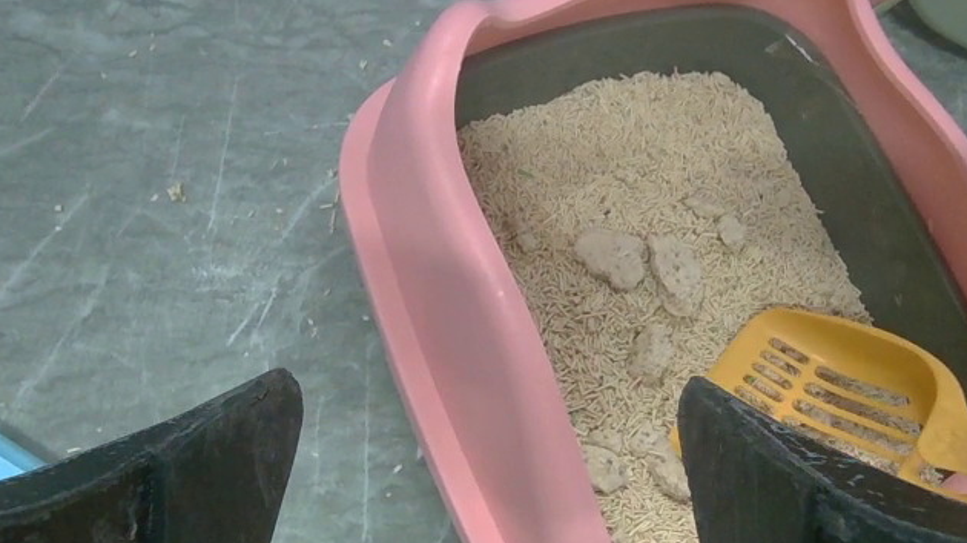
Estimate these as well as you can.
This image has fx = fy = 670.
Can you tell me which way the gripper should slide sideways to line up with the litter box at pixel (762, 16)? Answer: Right
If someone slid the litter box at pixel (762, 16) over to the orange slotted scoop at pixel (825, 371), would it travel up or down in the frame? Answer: Down
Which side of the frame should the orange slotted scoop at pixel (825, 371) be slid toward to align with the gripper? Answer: Left
